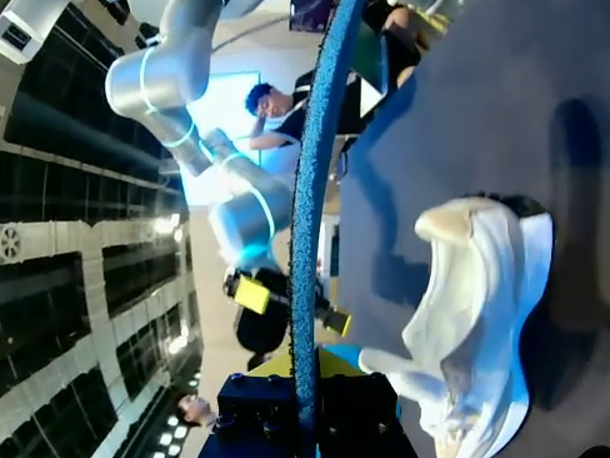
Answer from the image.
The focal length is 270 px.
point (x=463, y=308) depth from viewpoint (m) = 0.22
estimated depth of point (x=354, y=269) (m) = 0.84
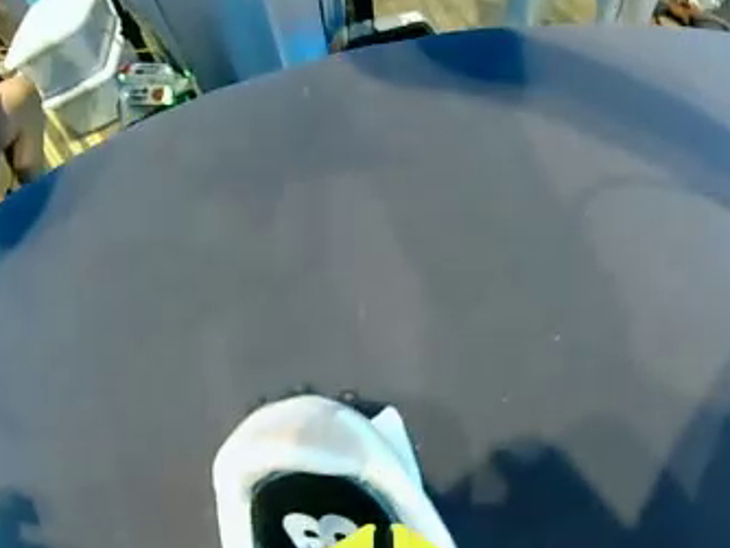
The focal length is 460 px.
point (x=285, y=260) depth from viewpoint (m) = 0.29
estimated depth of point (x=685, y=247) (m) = 0.28
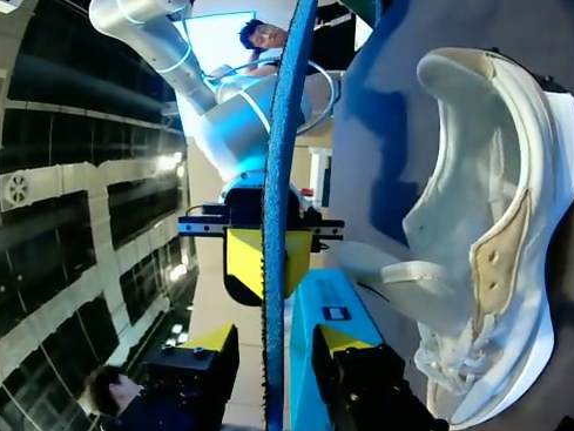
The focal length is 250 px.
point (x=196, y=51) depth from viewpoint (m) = 1.42
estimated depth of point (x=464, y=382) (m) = 0.10
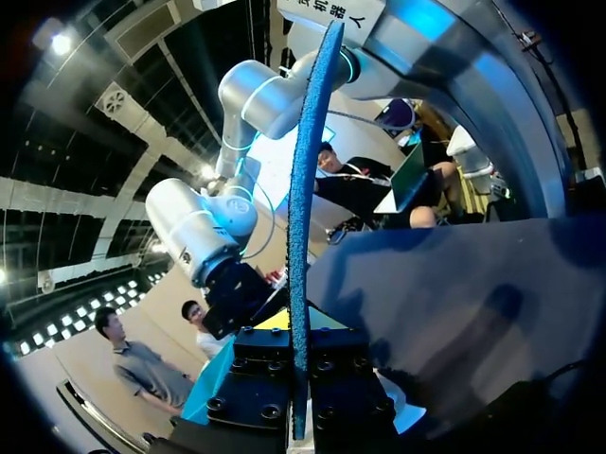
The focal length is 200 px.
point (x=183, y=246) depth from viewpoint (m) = 0.24
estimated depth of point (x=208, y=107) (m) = 3.73
